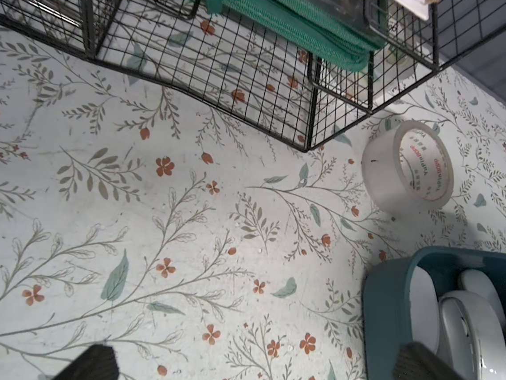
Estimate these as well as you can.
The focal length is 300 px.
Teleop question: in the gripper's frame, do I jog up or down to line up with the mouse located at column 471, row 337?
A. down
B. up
A
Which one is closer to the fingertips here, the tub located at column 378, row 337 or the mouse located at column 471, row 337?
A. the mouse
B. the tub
B
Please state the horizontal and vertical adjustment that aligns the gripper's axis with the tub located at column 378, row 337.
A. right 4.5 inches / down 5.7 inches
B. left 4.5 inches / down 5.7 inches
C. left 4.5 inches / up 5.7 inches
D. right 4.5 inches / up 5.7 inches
A
